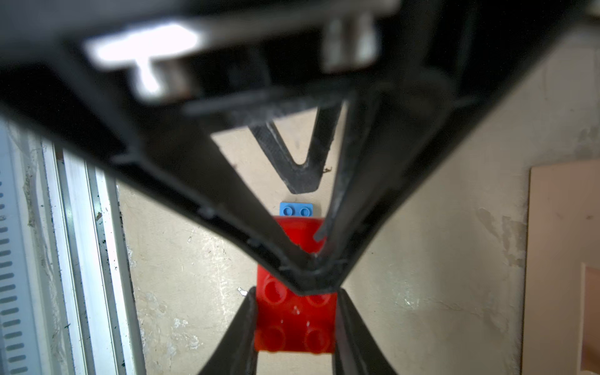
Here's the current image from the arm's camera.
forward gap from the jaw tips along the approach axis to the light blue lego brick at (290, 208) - 12 cm
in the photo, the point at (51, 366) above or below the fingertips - below
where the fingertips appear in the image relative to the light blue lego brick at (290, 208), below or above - below
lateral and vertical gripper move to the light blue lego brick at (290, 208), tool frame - 1 cm to the left, 3 cm down
